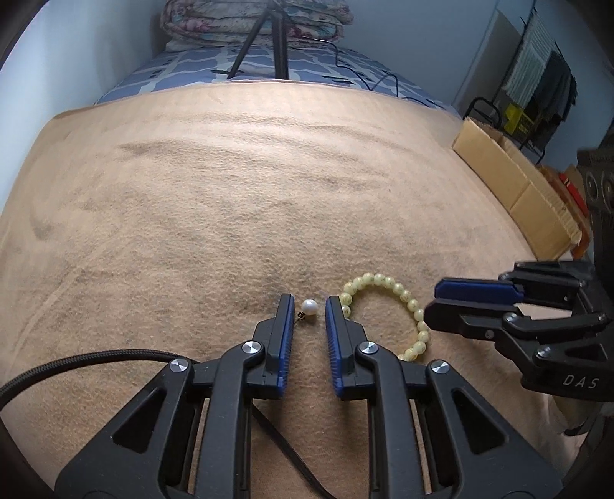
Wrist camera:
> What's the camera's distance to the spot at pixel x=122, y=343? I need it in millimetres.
90
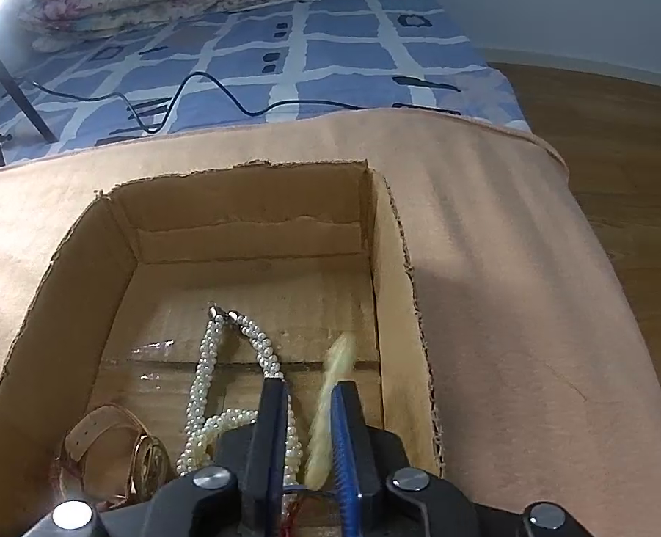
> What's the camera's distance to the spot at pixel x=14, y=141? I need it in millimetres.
491
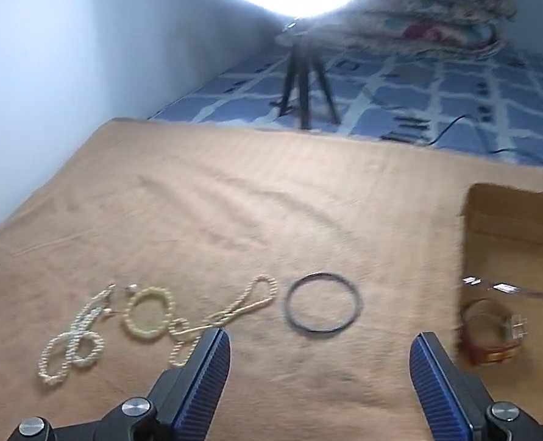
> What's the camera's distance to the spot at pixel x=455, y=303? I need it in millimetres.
306
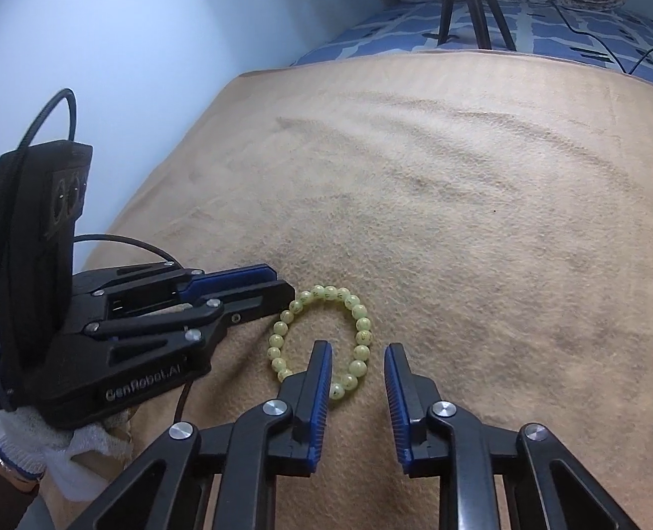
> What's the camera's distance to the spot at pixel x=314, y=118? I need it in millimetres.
298
